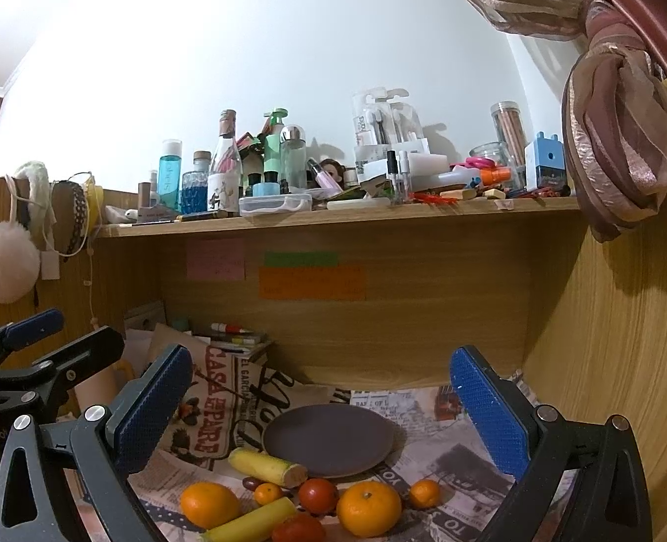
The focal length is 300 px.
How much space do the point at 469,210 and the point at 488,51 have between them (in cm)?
46.9

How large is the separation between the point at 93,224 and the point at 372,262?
1.636ft

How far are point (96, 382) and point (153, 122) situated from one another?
62.7cm

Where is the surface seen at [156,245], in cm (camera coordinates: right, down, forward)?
(-41.0, -5.8, 62.5)

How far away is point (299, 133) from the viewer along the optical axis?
0.440 metres

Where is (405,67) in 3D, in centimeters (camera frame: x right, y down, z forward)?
(14.9, -40.6, 50.3)

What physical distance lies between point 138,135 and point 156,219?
429mm

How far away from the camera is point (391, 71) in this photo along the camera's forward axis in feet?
1.671

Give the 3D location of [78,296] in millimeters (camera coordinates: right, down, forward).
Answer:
(-441, 48, 392)

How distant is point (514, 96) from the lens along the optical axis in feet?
1.520

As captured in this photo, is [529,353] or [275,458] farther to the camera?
[529,353]

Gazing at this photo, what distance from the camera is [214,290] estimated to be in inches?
24.00

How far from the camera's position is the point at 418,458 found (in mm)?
362

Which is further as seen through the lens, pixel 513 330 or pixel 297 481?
pixel 513 330

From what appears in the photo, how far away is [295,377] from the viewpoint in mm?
591

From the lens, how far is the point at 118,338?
0.403 feet

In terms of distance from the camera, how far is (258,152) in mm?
506

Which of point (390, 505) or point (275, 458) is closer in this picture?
point (390, 505)

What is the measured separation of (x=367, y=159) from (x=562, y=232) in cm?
32.5

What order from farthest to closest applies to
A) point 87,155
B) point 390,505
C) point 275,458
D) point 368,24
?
1. point 87,155
2. point 368,24
3. point 275,458
4. point 390,505

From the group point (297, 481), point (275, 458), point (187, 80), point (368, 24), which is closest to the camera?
point (297, 481)

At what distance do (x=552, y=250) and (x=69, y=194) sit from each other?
788 mm

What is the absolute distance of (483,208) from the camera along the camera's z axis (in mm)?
295
